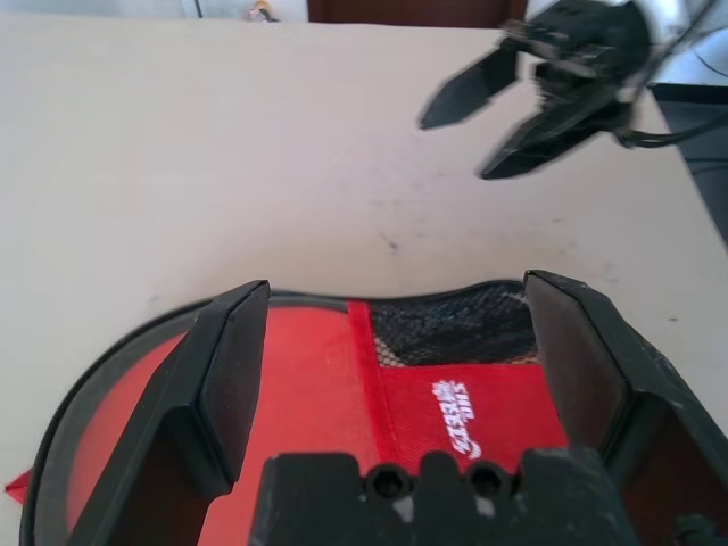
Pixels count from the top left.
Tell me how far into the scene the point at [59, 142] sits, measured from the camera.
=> 16.5 inches.
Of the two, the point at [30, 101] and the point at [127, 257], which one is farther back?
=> The point at [30, 101].
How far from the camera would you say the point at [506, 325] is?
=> 10.4 inches.
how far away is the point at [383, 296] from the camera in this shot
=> 11.7 inches.
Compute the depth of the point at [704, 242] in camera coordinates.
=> 13.2 inches.
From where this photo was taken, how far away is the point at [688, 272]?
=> 12.4 inches.
